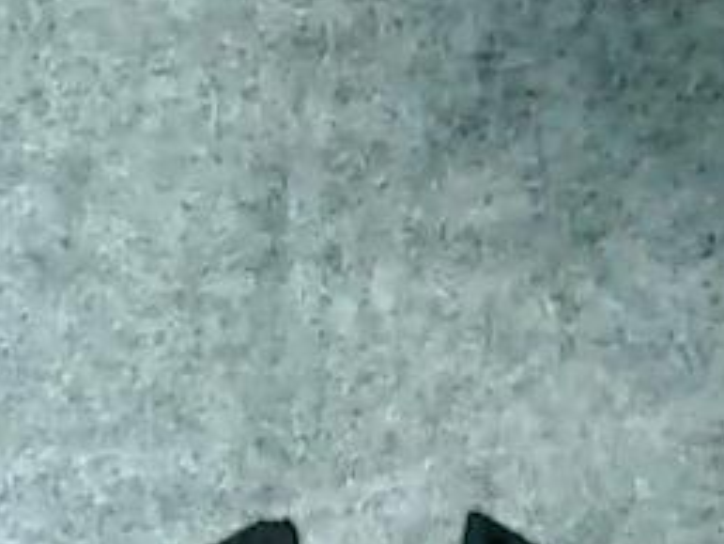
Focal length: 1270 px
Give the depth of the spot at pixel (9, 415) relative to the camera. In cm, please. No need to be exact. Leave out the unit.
19
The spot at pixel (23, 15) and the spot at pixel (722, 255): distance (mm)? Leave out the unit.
101
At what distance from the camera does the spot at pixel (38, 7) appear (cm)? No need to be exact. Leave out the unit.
17
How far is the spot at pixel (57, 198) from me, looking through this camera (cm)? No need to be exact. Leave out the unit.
18
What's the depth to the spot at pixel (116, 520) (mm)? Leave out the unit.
192
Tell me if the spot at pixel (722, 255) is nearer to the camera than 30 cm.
yes
